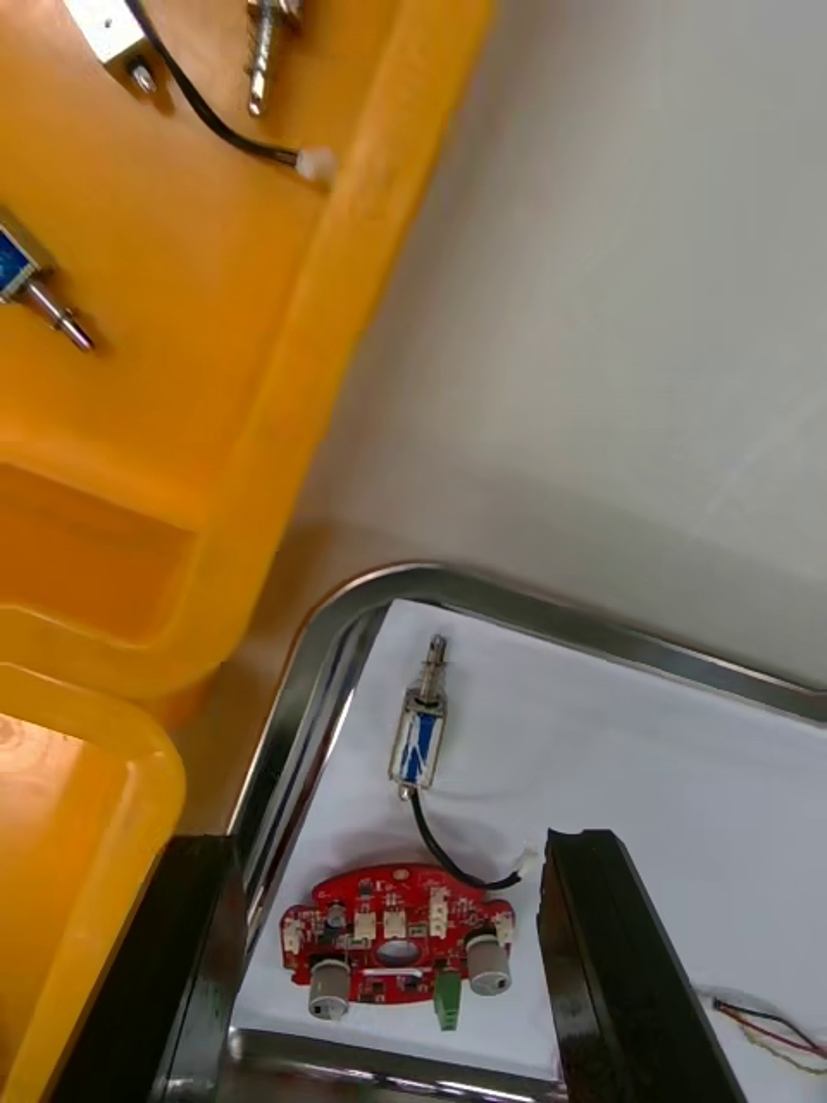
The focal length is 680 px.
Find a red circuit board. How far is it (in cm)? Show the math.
Pixel: (391, 933)
Endpoints: (281, 934), (512, 934)
Size in the image = 512 − 281 = 231 px
Real size ≈ 8.8 cm
Distance = focal length × real size ÷ size in the image = 680 × 8.8 ÷ 231 = 25.9 cm
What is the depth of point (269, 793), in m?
0.23
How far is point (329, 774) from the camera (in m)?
0.25
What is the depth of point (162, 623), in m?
0.16
